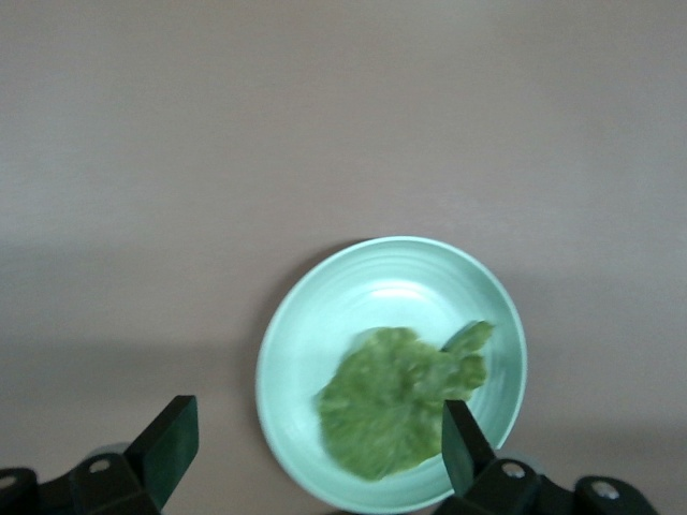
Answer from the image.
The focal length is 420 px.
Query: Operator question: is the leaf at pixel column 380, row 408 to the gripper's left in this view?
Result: No.
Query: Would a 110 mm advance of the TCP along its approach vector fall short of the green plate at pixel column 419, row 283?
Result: Yes.
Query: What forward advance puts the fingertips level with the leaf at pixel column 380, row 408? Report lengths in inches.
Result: 5.3
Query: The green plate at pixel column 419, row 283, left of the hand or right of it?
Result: right
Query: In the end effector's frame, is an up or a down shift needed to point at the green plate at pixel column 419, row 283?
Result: up
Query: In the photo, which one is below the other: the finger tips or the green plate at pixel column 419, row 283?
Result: The finger tips.
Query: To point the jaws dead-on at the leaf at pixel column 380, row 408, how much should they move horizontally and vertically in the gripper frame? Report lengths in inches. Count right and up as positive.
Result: (1.4, -2.2)
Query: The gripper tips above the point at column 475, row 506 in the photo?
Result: Yes.
